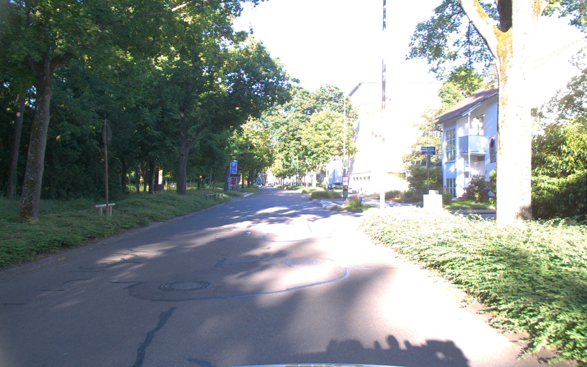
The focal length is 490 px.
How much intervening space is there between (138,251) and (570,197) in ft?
36.6

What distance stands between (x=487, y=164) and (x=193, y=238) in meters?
24.1

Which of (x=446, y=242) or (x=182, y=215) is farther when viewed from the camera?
(x=182, y=215)

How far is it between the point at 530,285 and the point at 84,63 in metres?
12.5

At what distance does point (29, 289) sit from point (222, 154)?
3330cm

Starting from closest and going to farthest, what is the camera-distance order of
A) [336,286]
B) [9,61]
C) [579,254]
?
1. [579,254]
2. [336,286]
3. [9,61]

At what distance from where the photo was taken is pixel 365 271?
8629mm

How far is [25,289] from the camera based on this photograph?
7.39 metres

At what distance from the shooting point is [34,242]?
9.79 meters

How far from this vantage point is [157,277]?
803 centimetres

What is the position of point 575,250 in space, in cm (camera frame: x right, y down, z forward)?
(299, 72, 533)

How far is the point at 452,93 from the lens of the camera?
2370 inches

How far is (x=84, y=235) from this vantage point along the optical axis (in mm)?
12057

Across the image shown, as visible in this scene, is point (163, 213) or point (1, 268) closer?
point (1, 268)

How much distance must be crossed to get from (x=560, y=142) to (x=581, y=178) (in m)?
1.50

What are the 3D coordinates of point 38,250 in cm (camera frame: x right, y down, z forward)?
(-517, 132, 984)

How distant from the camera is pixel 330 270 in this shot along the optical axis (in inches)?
334

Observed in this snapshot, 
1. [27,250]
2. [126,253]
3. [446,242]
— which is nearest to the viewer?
[446,242]

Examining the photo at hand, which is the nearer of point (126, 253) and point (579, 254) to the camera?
point (579, 254)

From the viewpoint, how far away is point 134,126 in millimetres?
31547

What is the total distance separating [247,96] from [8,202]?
12558mm

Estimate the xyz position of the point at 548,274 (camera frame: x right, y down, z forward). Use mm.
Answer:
(2610, 932, 5140)

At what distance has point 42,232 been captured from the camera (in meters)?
10.5
